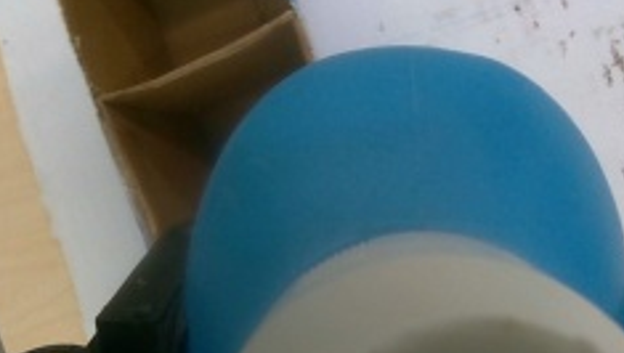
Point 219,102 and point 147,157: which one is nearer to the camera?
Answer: Point 147,157
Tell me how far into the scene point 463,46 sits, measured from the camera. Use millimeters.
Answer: 410 mm
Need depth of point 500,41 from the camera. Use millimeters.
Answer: 407 mm
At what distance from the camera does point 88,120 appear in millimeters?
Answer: 441 mm
